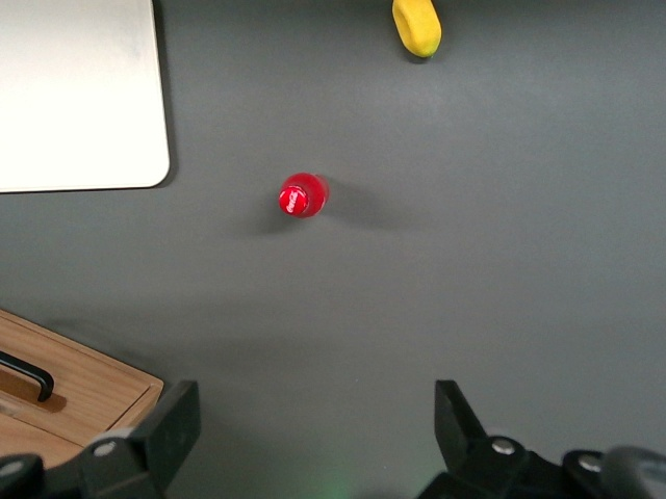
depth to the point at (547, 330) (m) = 0.60
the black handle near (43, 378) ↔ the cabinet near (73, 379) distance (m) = 0.06
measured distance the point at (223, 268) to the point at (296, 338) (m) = 0.15
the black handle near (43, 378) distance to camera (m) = 0.49
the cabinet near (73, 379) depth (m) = 0.55
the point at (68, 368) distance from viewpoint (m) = 0.56
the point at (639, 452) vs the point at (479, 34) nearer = point at (639, 452)
